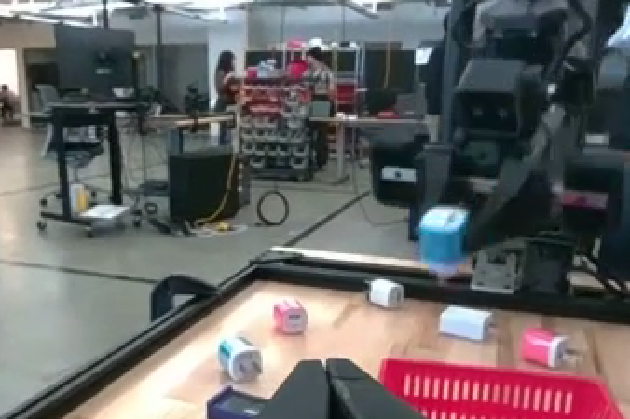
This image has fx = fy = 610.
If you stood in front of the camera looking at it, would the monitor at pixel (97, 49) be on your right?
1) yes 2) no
1) yes
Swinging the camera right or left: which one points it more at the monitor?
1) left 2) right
1) left
